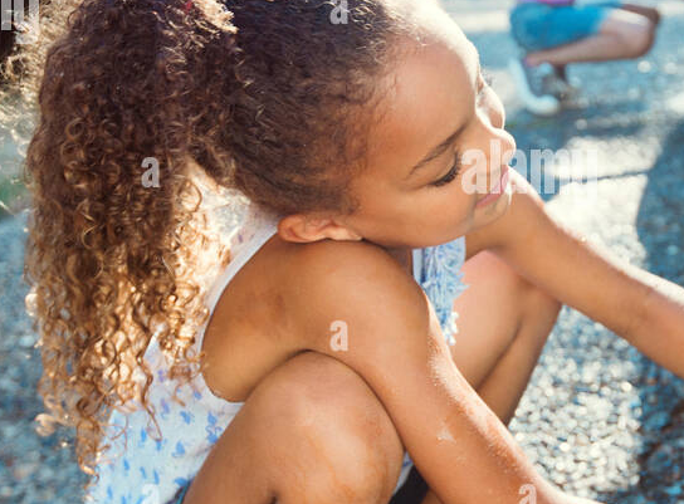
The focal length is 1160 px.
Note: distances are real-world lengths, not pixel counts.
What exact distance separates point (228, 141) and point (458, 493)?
445 mm

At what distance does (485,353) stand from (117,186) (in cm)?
58

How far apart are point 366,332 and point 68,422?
0.45 meters

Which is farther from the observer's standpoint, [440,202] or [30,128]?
[30,128]

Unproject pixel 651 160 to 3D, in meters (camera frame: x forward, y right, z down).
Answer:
(3.71, 1.01, -0.30)

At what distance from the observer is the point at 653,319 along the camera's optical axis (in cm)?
160

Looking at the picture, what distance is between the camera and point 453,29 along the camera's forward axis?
1292 millimetres

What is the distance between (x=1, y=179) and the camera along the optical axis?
15.1 feet

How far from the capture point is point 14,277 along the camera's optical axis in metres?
3.66

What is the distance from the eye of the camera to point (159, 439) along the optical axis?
145 cm

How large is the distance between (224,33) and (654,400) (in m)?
1.27

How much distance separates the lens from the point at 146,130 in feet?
4.14

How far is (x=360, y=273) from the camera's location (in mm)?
1237

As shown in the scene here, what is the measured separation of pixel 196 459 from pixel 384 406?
32 centimetres

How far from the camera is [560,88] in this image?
4754 millimetres

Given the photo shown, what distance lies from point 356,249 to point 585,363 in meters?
1.22

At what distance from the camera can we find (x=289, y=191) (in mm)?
1271

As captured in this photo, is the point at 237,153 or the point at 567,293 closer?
the point at 237,153

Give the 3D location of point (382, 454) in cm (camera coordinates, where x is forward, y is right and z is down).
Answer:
(125, 4, 22)

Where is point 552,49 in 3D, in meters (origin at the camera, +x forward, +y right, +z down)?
(4.73, 0.87, -0.84)
